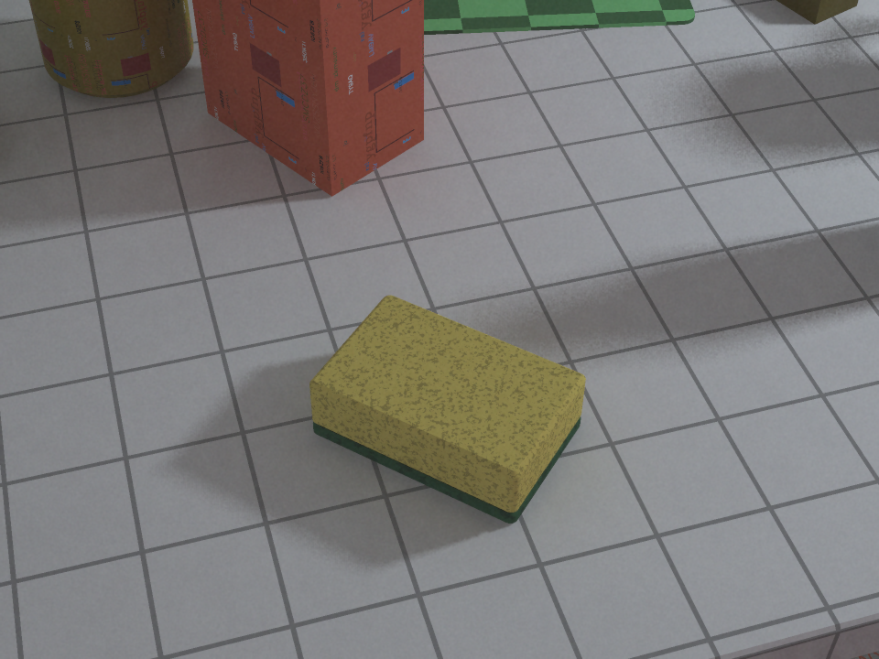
The camera is separated from pixel (789, 214) by 66 centimetres.
Measured from the camera, the farther of pixel (384, 178) and the sponge at (448, 406) is pixel (384, 178).
Pixel (323, 146) appears at a camera distance of 64 centimetres.
Taking depth into account, pixel (789, 214) and pixel (301, 10) are 25 centimetres apart.
The range from the camera to pixel (332, 168) is 65 centimetres.
Pixel (267, 173) has a depth from the camera of 67 centimetres.
